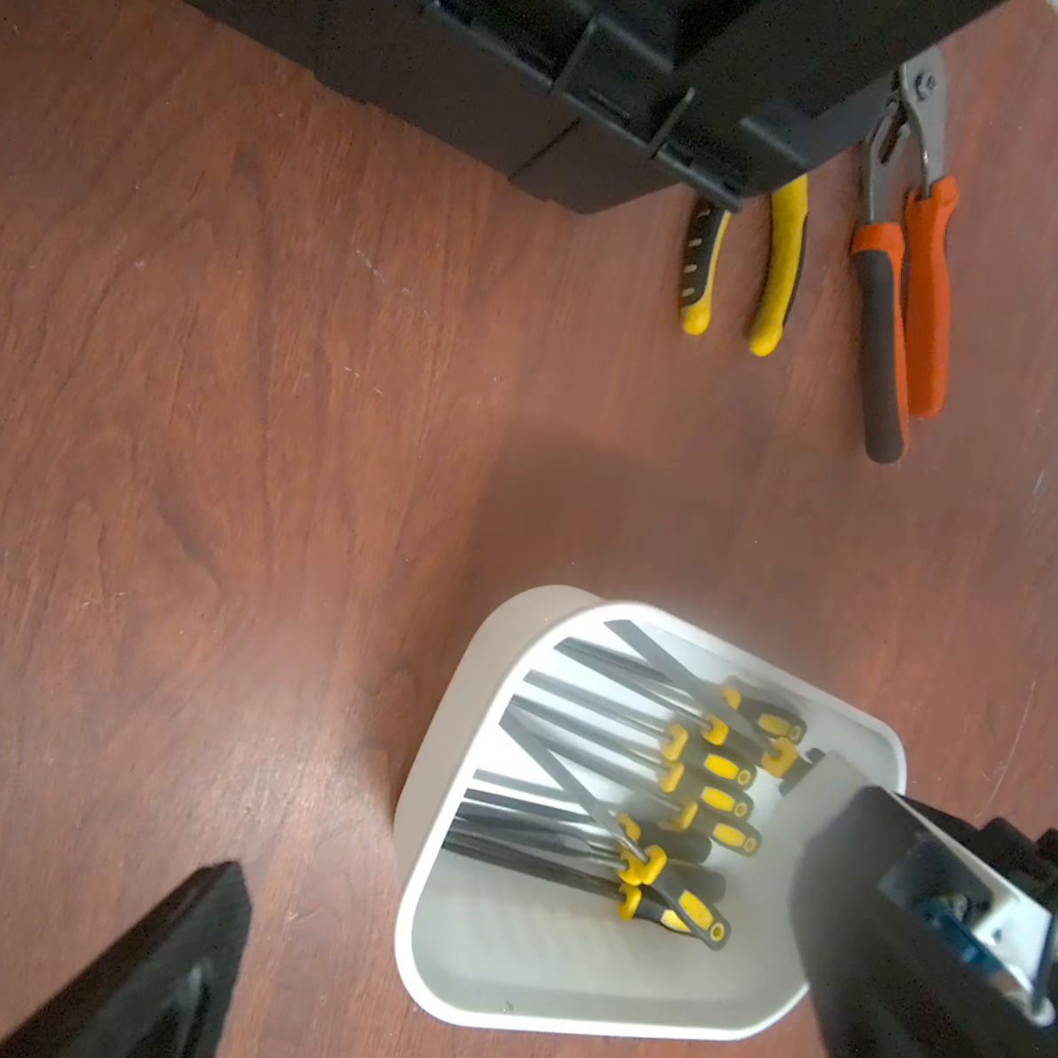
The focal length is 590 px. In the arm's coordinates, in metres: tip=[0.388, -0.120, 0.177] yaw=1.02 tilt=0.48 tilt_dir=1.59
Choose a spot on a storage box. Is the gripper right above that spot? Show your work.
Storage box: pixel (422, 871)
Going straight down, the gripper lands at: (362, 592)
Error right in the image ≈ 0.006 m
Error up in the image ≈ -0.076 m
Image right, in the arm's axes = (cos(yaw), sin(yaw)) = (cos(1.02), sin(1.02)) = (0.523, 0.852)
Image up, in the arm's axes = (-sin(yaw), cos(yaw)) = (-0.852, 0.523)
Move = error right × image right + error up × image up = 0.006 × (0.523, 0.852) + (-0.076) × (-0.852, 0.523) = (0.068, -0.035) m
Target = tip + move = (0.388, -0.120) + (0.068, -0.035) = (0.456, -0.155) m
Distance to move = √(0.068² + (-0.035)²) = 0.076 m
Lined up (within 0.02 m)? 0.076 ≥ 0.02, so no
